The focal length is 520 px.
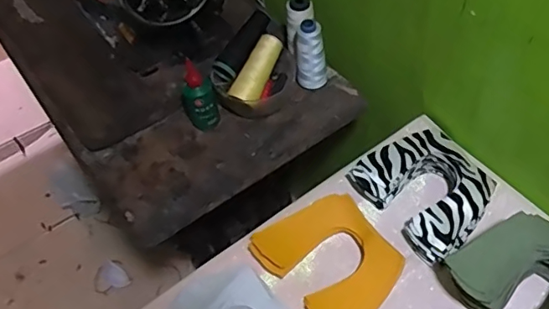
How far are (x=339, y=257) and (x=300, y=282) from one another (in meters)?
0.057

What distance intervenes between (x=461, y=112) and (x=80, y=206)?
1274 mm

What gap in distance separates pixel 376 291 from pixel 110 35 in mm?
615

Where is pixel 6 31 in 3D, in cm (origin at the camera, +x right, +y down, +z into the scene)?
(-44.9, -21.0, 97.3)

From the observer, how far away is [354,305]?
23.39 inches

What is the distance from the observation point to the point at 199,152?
2.543ft

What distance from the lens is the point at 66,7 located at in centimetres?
98.1

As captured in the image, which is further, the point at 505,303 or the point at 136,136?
the point at 136,136

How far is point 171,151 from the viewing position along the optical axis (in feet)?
2.553

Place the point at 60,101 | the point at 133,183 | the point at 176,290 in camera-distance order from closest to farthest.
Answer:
the point at 176,290
the point at 133,183
the point at 60,101

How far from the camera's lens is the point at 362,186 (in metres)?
0.651

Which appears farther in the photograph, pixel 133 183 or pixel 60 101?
pixel 60 101

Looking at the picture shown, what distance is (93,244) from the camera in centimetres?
155.6

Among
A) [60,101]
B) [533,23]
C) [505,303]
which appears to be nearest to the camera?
[533,23]

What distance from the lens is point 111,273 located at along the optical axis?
1506 mm

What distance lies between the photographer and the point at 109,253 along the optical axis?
1538mm

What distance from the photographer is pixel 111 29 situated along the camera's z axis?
92.5 centimetres

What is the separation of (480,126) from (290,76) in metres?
0.303

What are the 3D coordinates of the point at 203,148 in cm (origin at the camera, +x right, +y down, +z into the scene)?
(-9.9, -0.9, 77.9)

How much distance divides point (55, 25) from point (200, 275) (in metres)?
0.560

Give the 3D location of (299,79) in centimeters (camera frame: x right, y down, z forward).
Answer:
(4.1, -11.7, 81.3)

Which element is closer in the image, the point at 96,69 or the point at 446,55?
the point at 446,55

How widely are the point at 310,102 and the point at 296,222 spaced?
0.782 feet
